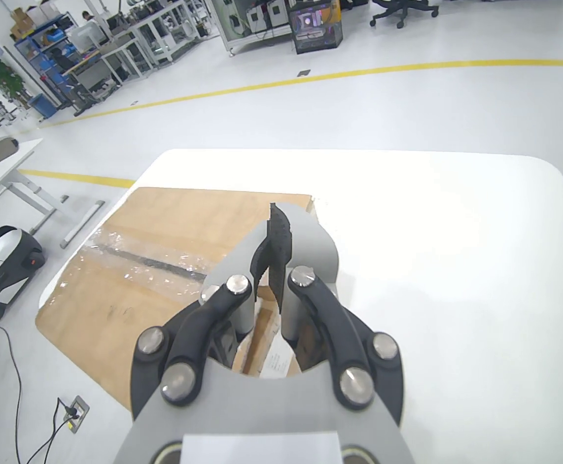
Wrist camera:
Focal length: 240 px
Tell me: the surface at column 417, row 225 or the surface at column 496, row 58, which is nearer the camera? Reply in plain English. I'd say the surface at column 417, row 225.
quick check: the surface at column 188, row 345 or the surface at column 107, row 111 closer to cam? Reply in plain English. It's the surface at column 188, row 345.
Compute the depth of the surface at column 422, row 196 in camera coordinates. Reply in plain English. I'd estimate 40 centimetres.
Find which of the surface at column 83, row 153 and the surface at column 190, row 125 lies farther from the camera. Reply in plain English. The farther one is the surface at column 83, row 153.
